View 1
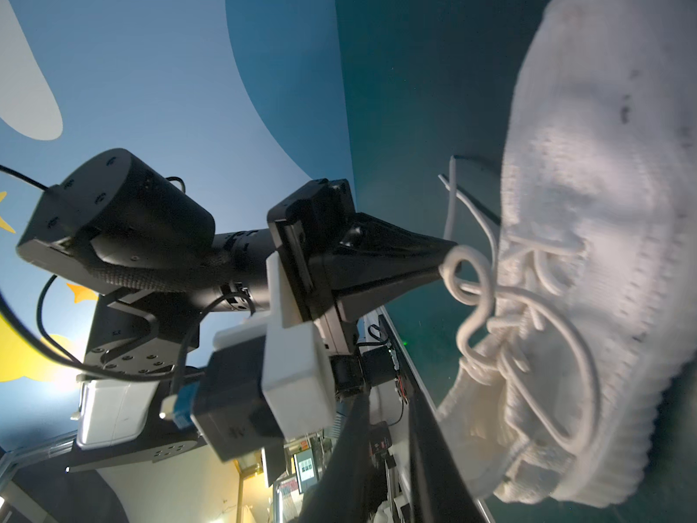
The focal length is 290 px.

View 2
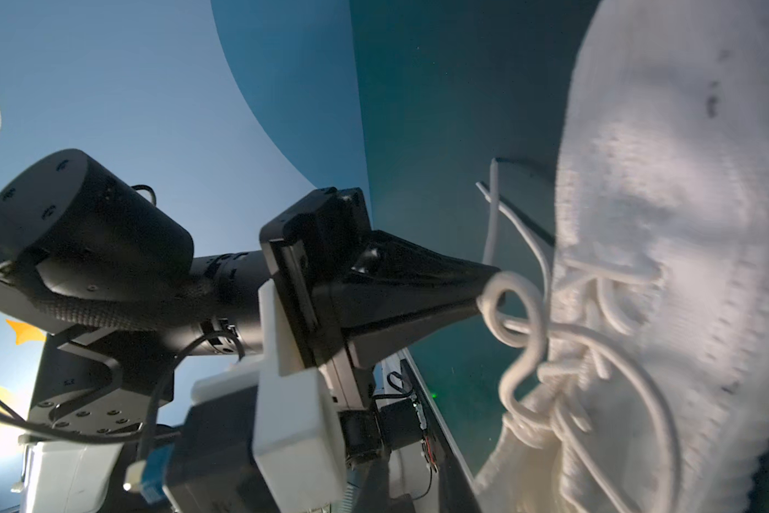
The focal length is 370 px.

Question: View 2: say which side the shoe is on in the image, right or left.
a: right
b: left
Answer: a

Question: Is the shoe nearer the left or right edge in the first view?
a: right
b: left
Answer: a

